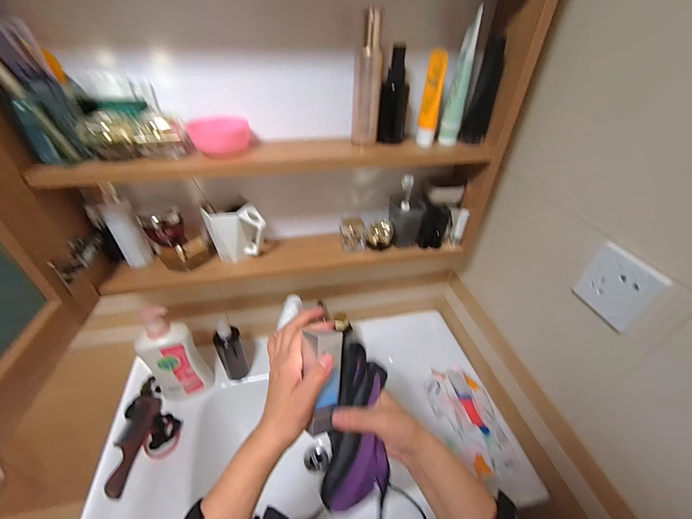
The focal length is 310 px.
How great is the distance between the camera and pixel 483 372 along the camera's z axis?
0.743 m

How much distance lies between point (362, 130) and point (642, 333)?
46.1 cm

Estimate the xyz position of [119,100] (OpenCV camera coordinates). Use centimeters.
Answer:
(-31.4, -22.1, 41.8)

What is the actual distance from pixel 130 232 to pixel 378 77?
46.9cm

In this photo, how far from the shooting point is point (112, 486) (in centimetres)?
56.2

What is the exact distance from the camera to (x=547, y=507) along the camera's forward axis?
59.7cm

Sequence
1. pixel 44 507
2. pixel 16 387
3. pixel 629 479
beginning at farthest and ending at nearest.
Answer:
1. pixel 44 507
2. pixel 629 479
3. pixel 16 387

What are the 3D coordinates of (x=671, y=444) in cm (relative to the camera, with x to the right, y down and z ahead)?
(40.6, 23.1, 39.1)

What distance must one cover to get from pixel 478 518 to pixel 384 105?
1.774 ft

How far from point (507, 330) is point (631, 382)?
0.230m

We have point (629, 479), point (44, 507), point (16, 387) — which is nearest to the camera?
point (16, 387)

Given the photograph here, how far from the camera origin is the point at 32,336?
37.8cm

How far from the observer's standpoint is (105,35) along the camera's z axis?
385mm

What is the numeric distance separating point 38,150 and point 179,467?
603 mm

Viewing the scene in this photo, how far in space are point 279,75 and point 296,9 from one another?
8.3 centimetres

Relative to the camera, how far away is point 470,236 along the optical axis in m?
0.611

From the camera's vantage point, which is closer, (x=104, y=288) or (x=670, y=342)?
(x=670, y=342)

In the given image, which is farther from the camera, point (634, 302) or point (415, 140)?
point (415, 140)

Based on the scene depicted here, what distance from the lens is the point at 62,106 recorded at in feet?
1.218

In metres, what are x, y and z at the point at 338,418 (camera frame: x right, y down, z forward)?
(-0.008, 0.167, 0.321)

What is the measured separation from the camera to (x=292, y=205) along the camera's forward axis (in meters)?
0.603

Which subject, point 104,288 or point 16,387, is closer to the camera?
point 16,387

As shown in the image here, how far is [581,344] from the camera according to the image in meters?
0.481
